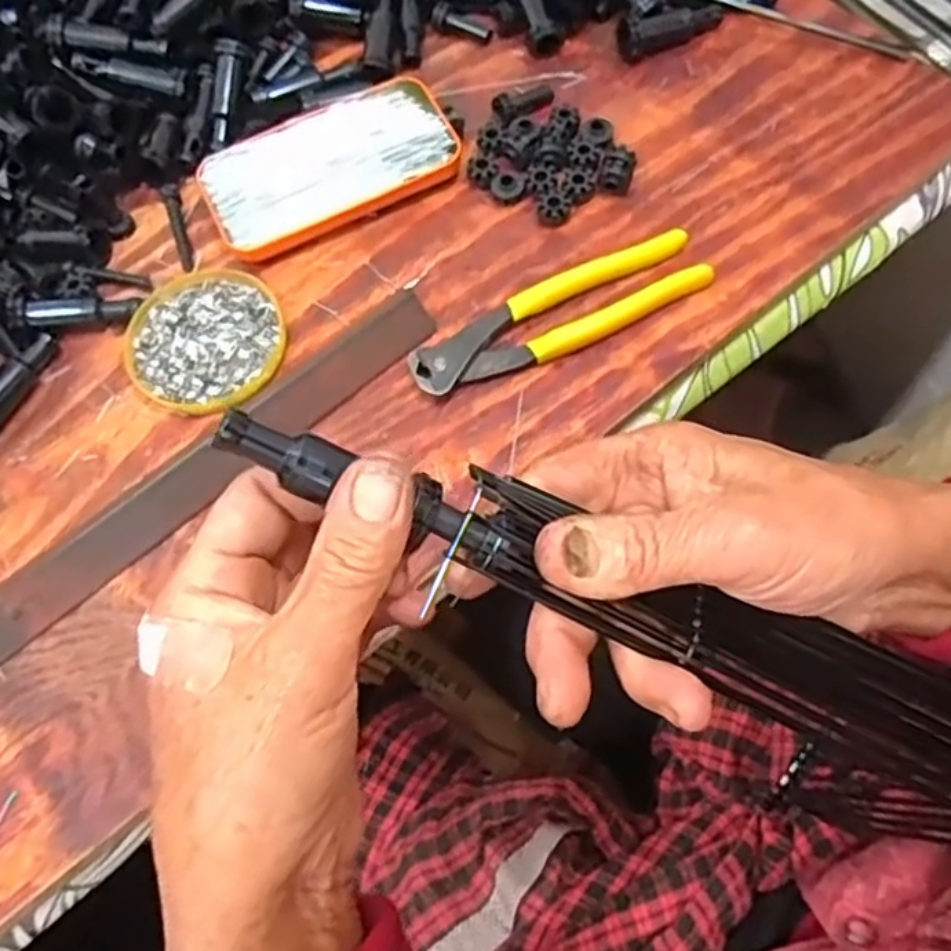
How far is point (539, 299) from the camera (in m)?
0.434
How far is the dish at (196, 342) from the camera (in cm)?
45.2
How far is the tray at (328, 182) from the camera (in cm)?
48.5
